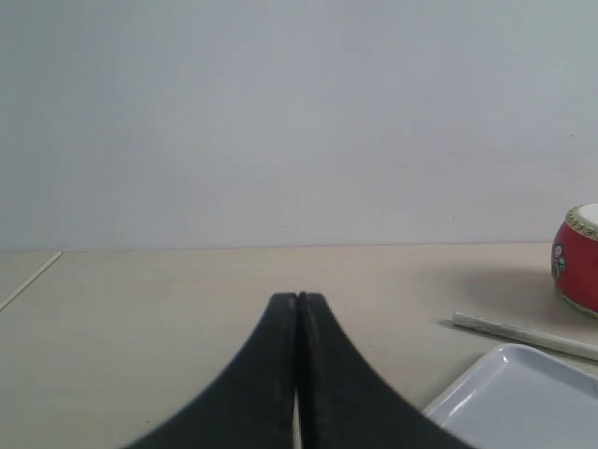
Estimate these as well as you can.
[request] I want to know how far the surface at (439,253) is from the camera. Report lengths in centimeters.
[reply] Its depth is about 68.7 centimeters.
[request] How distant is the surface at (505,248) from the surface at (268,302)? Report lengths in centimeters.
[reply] Approximately 37.6 centimeters.
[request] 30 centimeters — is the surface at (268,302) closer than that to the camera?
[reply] No
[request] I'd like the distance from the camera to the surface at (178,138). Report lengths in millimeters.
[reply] I'd estimate 657 millimeters.
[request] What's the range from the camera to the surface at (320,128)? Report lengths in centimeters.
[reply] Roughly 65.1 centimeters from the viewpoint.
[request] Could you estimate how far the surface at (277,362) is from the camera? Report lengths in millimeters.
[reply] Close to 82 millimeters.
